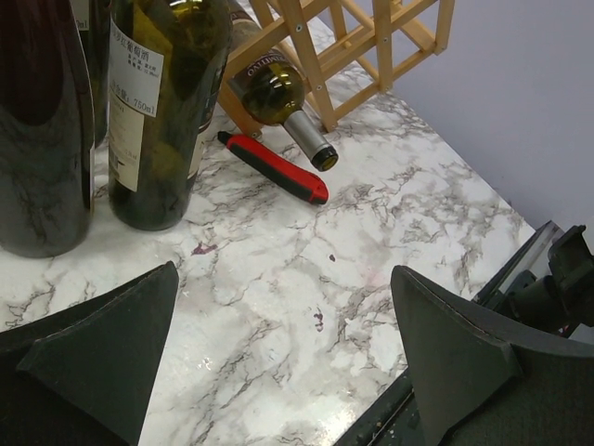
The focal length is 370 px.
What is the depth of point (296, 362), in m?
0.328
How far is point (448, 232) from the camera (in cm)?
55.1
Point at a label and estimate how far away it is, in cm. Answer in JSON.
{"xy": [135, 65], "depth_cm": 22.4}
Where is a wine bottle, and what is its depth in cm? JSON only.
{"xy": [168, 44], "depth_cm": 21.5}
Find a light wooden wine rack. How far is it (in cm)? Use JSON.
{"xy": [393, 14], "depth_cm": 46.3}
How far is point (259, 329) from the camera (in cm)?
33.3
